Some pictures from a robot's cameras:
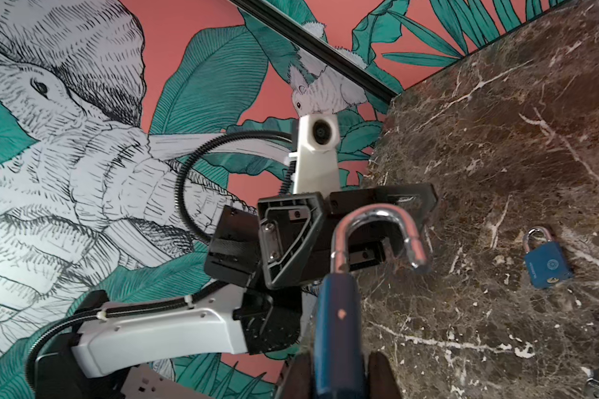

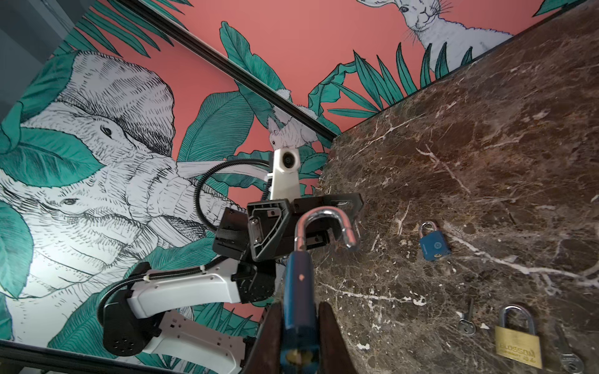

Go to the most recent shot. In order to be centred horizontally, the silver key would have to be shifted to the left.
